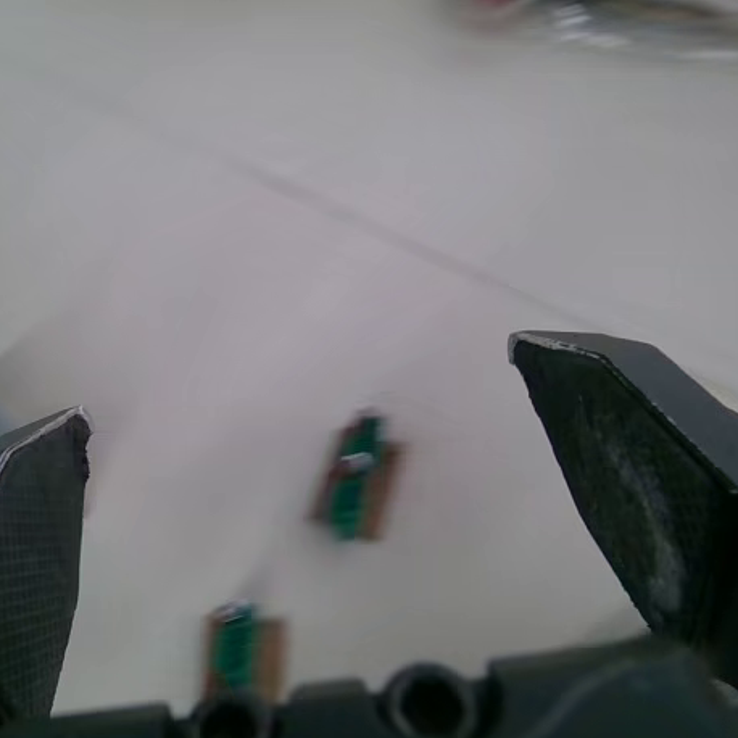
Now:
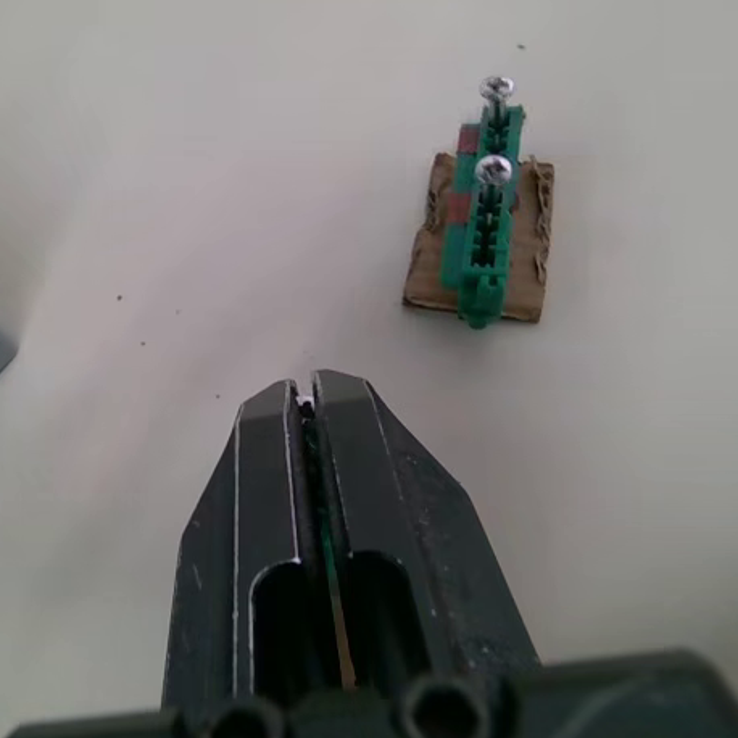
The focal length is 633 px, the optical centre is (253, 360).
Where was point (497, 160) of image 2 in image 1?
[360, 454]
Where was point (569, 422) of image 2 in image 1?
[381, 599]
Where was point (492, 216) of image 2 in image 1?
[357, 482]
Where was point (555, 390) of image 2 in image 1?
[377, 580]
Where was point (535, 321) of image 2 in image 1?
[375, 540]
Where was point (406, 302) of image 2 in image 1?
[311, 517]
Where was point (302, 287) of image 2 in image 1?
[257, 499]
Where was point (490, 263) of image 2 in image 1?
[353, 510]
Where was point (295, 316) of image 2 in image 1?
[251, 516]
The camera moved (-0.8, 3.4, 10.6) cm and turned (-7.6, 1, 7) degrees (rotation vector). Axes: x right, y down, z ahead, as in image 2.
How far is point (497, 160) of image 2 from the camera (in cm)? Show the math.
Match in image 1: (360, 454)
Lens distortion: small
With the camera's turn undone = (360, 454) rotated by (7.6, -1, -7) degrees = (353, 357)
Shift in y = 357 - 160 = 197 px
Pixels from centre = 357 - 360 = -3 px
Depth = (focal length · move down - pixels from centre · move ahead) / shift = (633 · 3.4 - (-3) · 10.6) / 197 = (2152.2 - (-31.8)) / 197 = 2184 / 197 = 11.1 cm
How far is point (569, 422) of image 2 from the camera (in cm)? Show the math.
Match in image 1: (381, 599)
Lens distortion: small
With the camera's turn undone = (381, 599) rotated by (7.6, -1, -7) degrees = (387, 491)
Shift in x = 387 - 569 = -182 px
Pixels from centre = 387 - 253 = 134 px
Depth = (focal length · move right - pixels from centre · move ahead) / shift = (633 · (-0.8) - 134 · 10.6) / (-182) = (-506.4 - 1420.4) / (-182) = -1926.8 / (-182) = 10.6 cm
